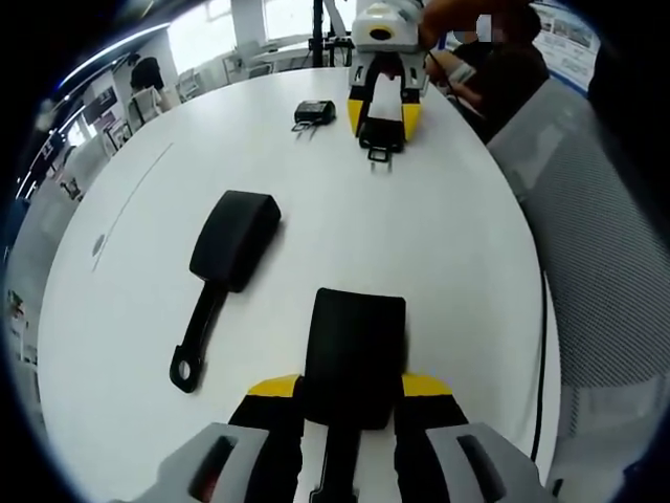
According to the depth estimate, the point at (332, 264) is 15.8 cm from the camera.
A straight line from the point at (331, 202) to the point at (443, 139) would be 19.3 cm long.
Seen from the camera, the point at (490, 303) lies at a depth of 14.1 cm.
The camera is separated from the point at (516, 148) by 20.4 cm.
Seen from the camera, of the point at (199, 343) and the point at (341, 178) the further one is the point at (341, 178).
